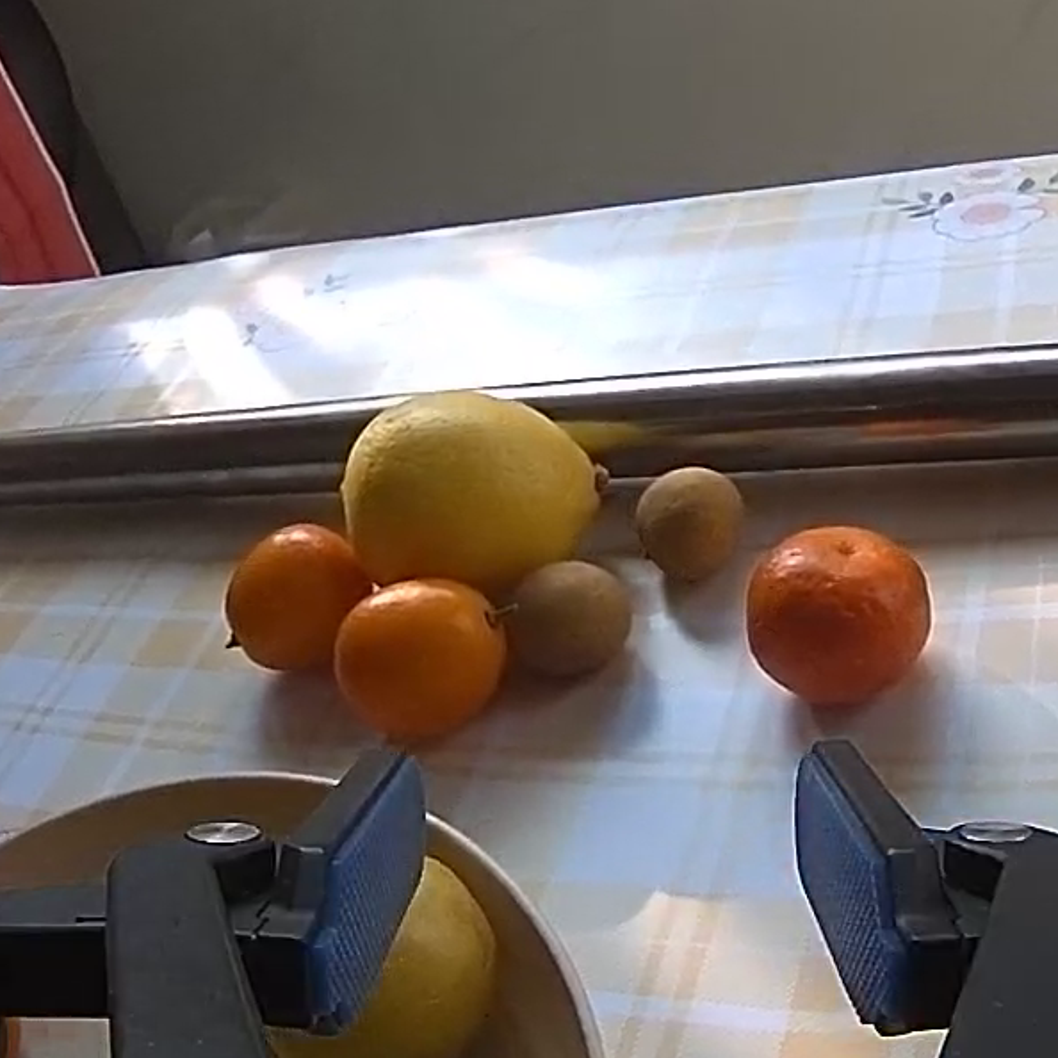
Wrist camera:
[request] Ignore everything else; how wide is one of the oranges? Answer in a sentence.
[reply] To fit around one of the oranges, the fingers should spread 1.6 in.
[request] From this photo, how wide is the kiwis? Answer in a sentence.
[reply] To fit around the kiwis, the fingers should spread 1.1 in.
[request] Distance of the kiwis from the lens? Answer in a sentence.
[reply] The z-distance from the camera to the kiwis is 12.0 in.
[request] What's the depth of the oranges in this frame? Answer in a sentence.
[reply] Measured from the camera, the oranges are 10.5 in away.
[request] how far away is the polished metal pole from the camera in this shot
Answer in a sentence.
[reply] Relative to the camera, the polished metal pole sits at a depth of 12.3 in.
[request] Estimate the real-world distance between the polished metal pole at (1026,385) and the bowl at (554,1017). Answer in a sentence.
[reply] The bowl lies at a distance from the polished metal pole of about 7.4 in.
